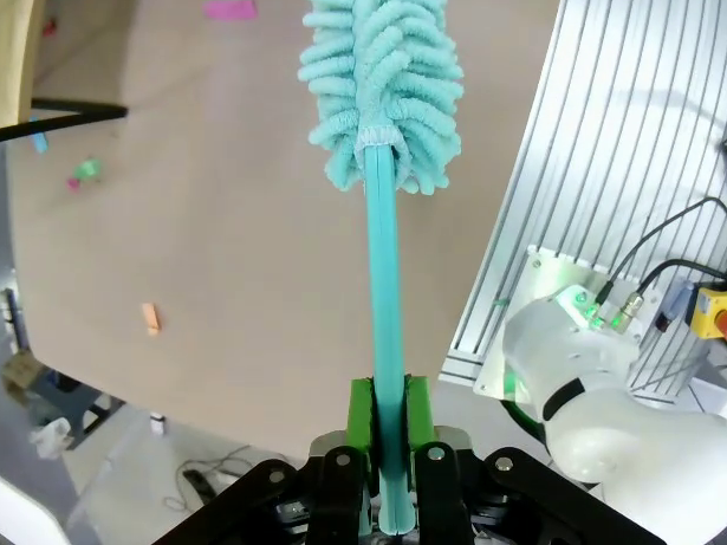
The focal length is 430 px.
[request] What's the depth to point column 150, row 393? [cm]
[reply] 52.8 cm.
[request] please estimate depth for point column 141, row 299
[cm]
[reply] 47.0 cm.
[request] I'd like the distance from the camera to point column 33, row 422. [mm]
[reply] 1387 mm.
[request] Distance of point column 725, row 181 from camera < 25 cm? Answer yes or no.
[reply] No.
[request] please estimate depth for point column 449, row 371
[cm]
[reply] 62.9 cm.
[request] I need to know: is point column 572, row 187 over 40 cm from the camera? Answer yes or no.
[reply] Yes.
